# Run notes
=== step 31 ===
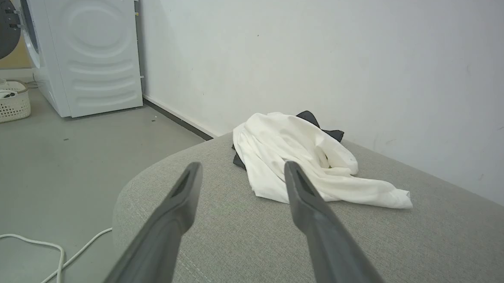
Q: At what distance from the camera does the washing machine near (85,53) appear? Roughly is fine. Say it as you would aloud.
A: One hundred nine centimetres
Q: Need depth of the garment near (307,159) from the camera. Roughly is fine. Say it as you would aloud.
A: Thirty-three centimetres
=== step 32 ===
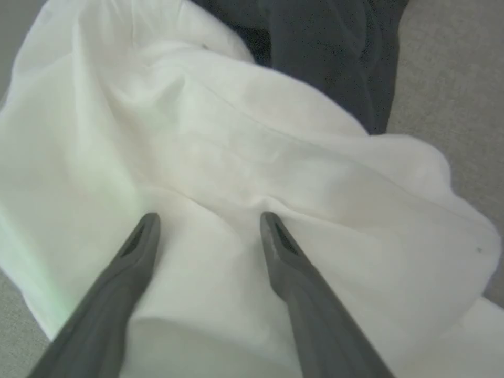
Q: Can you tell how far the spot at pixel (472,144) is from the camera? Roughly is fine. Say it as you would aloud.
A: Seventeen centimetres
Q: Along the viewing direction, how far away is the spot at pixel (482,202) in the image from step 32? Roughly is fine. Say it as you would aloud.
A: Sixteen centimetres
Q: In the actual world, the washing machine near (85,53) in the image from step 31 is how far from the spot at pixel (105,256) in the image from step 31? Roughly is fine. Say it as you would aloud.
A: One hundred eight centimetres
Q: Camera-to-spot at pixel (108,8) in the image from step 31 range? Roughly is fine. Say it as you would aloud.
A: One hundred eight centimetres
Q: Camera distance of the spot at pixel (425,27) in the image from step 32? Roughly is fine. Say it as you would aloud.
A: Nineteen centimetres
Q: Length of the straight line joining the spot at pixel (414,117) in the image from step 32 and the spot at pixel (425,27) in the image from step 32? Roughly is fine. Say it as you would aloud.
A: Eight centimetres
